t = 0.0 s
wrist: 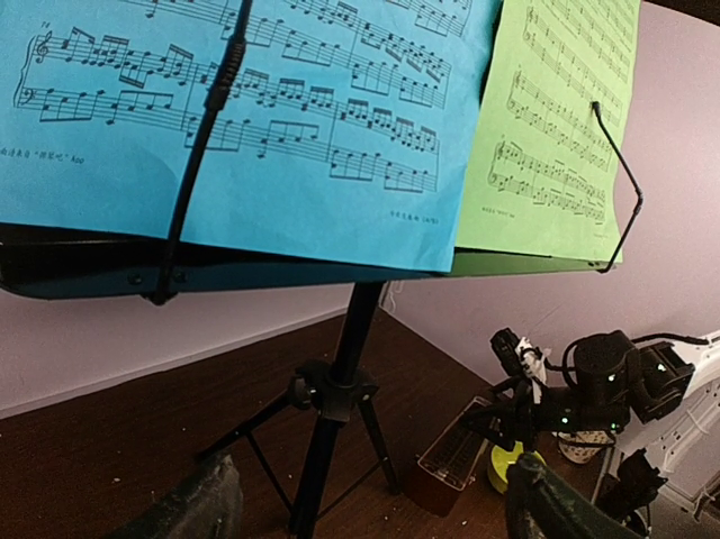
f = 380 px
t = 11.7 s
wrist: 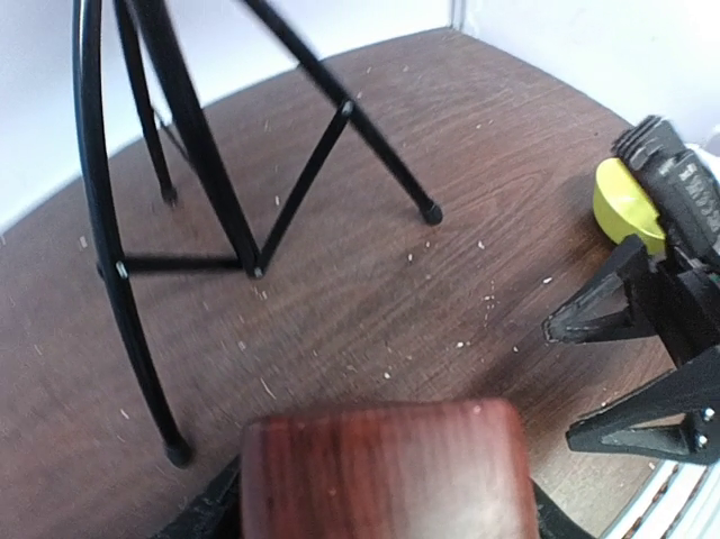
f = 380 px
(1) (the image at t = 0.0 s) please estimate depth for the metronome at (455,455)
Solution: 50.0 cm
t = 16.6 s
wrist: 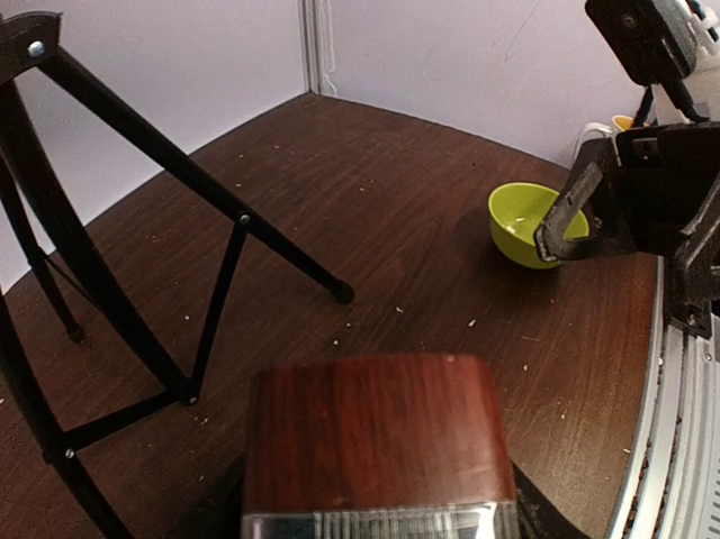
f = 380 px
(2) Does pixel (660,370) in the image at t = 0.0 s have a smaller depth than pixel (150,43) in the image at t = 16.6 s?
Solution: yes
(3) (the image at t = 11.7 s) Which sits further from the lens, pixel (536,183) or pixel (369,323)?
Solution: pixel (536,183)
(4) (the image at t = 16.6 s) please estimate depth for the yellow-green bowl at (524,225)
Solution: 41.0 cm
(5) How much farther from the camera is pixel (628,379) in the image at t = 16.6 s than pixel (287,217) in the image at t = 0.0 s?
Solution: 15.8 cm
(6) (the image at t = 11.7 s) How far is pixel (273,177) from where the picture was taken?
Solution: 39.8 cm
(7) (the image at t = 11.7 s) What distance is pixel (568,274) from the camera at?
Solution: 31.4 cm
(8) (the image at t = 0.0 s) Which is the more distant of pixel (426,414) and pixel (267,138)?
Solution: pixel (426,414)
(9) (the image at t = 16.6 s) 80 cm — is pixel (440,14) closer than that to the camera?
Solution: yes
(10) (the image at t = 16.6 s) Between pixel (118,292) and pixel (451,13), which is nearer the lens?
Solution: pixel (118,292)
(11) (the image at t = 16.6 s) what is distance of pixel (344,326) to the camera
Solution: 33.7 cm
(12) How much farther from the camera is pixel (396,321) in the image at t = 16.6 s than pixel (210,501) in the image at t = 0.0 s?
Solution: 26.7 cm
